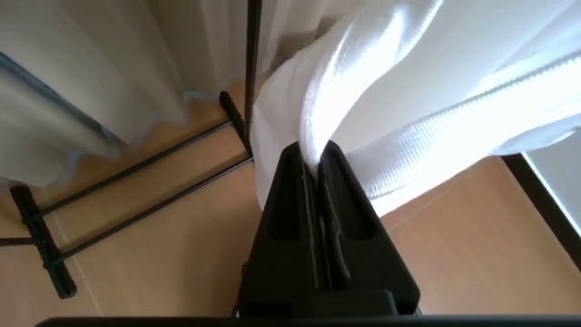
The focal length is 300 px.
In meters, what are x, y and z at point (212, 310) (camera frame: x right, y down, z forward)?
(-0.255, 0.505, 1.015)

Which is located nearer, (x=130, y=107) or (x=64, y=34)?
(x=64, y=34)

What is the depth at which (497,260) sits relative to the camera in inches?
48.39

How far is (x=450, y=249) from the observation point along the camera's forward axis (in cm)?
121.4

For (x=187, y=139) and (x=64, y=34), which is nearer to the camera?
(x=64, y=34)

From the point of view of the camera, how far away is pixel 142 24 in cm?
64.9

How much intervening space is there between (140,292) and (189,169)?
45.7 centimetres

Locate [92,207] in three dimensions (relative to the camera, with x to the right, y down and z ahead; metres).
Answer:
(-0.695, 0.155, 1.048)

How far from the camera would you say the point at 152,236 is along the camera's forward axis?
105.3 cm

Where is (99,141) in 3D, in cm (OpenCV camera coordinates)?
(-62.9, -7.7, 98.7)

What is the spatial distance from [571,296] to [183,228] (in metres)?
1.621

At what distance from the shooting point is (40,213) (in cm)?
100.9

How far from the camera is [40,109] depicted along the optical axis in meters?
0.711

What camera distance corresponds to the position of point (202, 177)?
3.705 ft

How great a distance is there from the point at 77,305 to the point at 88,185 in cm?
40.2

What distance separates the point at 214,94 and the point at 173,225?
0.522 metres

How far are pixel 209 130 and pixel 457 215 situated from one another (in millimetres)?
1100

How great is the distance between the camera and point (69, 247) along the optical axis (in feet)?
3.294

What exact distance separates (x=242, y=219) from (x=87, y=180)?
581mm

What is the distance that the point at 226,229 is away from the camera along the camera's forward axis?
1.093 m

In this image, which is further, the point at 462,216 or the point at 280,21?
the point at 462,216

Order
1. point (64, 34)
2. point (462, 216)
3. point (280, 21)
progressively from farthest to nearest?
point (462, 216)
point (280, 21)
point (64, 34)

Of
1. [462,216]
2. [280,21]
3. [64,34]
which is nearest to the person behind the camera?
[64,34]
